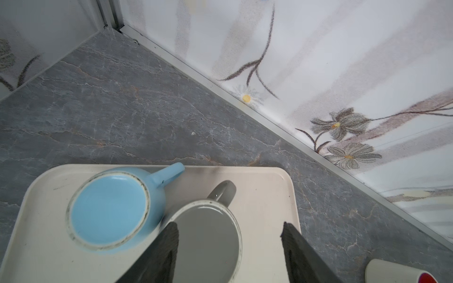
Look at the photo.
Is the blue mug within a 20 centimetres straight-line reach from the fingertips of the gripper?
1) Yes
2) No
=> 1
Do the jaws appear to the left of the handle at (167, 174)?
1) No
2) Yes
=> 1
Would 4 centimetres of travel straight ahead put the fingertips further forward than the handle?
1) Yes
2) No
=> 2
